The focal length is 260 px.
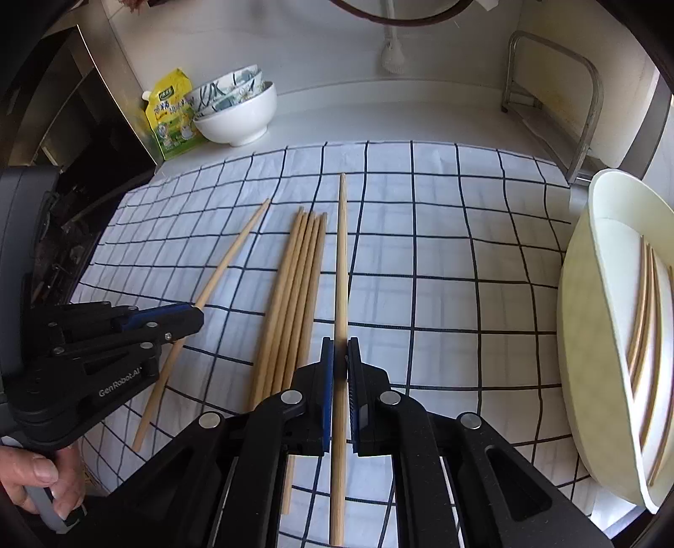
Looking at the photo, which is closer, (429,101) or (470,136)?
(470,136)

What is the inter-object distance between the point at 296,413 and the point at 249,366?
112 mm

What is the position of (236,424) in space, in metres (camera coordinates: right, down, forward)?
(-0.033, 0.044, 0.070)

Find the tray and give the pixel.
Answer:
(590, 337)

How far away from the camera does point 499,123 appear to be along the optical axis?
280mm

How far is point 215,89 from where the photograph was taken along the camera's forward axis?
23.0cm

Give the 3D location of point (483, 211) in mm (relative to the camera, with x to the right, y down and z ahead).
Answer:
(130, -68, 200)

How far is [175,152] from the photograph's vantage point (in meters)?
0.393

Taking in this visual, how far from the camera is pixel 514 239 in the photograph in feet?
0.590

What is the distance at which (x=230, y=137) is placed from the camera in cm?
30.9

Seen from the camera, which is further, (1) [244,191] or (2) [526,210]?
(1) [244,191]

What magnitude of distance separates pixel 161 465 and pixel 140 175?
1.934ft

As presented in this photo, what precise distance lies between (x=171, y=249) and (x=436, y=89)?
0.450m

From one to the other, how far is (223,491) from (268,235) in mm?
207

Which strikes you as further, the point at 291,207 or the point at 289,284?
the point at 291,207

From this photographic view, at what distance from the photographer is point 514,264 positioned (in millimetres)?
170

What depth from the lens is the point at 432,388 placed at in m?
0.143

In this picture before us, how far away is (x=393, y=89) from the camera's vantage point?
320mm
